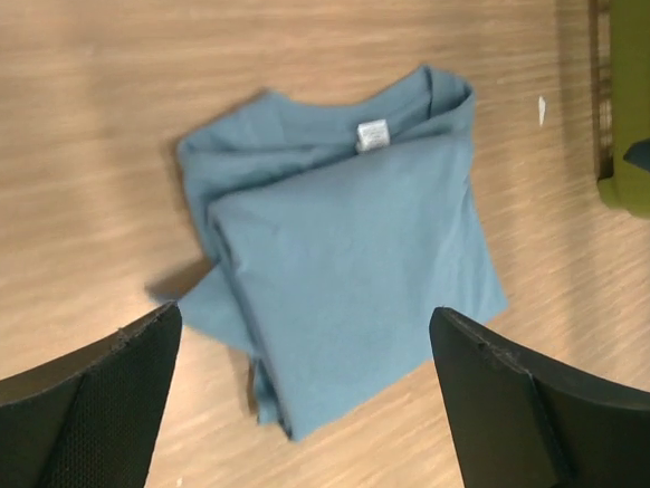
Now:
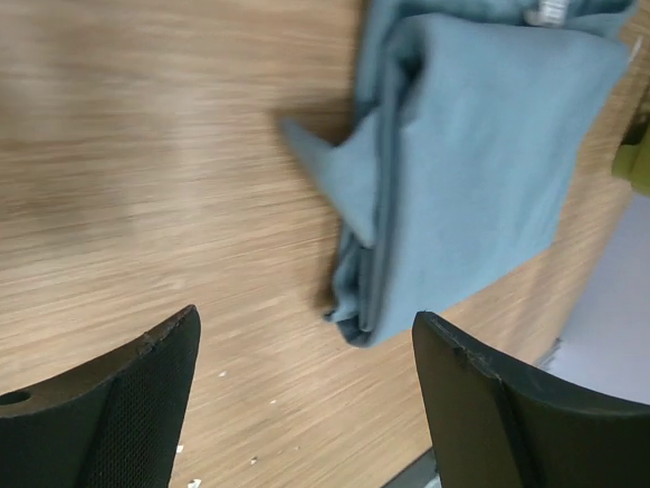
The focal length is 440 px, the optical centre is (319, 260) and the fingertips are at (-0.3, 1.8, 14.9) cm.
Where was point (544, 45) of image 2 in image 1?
[350, 173]
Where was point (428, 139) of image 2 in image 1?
[263, 272]
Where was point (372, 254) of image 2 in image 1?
[263, 364]
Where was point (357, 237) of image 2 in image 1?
[247, 354]
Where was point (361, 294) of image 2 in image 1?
[278, 397]
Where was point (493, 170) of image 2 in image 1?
[353, 271]
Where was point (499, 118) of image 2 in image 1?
[332, 236]
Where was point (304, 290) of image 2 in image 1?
[233, 403]
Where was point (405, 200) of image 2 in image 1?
[259, 320]
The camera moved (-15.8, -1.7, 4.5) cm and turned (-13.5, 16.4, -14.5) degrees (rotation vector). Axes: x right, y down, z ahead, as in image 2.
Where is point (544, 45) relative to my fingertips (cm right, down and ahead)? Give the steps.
Match in image 1: (350, 173)
Lens distortion: small
Corrected for the turn = (350, 173) rotated by (13.5, -16.4, 14.5) degrees = (258, 51)
Shift in x = 258 − 544 = -286 px
Pixels from centre = 258 − 319 = -61 px
Depth = (focal length × move right − pixels from centre × move ahead) ÷ shift = (440 × (-15.8) − (-61) × 4.5) ÷ (-286) = (-6952 − (-274.5)) ÷ (-286) = -6677.5 ÷ (-286) = 23.3 cm
Right of the camera ≈ 12.0 cm
Down from the camera ≈ -11.6 cm
Offset = (right, down, depth) − fingertips = (12.0, -11.6, 23.3) − (-0.3, 1.8, 14.9) = (12.3, -13.4, 8.4) cm
Between the fingers? no
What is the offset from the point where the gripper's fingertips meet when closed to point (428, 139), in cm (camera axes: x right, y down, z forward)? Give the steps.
Match in image 1: (263, 272)
Lens distortion: small
Corrected for the turn = (263, 272) rotated by (13.5, -16.4, 14.5) degrees = (136, 130)
Shift in x = 136 − 428 = -292 px
Pixels from centre = 136 − 319 = -183 px
Depth = (focal length × move right − pixels from centre × move ahead) ÷ shift = (440 × (-15.8) − (-183) × 4.5) ÷ (-292) = (-6952 − (-823.5)) ÷ (-292) = -6128.5 ÷ (-292) = 21.0 cm
Right of the camera = (x − centre x) × depth ÷ focal length = (428 − 319) × 21.0 ÷ 440 = 5.2 cm
Down from the camera = (y − centre y) × depth ÷ focal length = (139 − 260) × 21.0 ÷ 440 = -5.8 cm
Offset = (right, down, depth) − fingertips = (5.2, -5.8, 21.0) − (-0.3, 1.8, 14.9) = (5.5, -7.6, 6.1) cm
Between the fingers? no
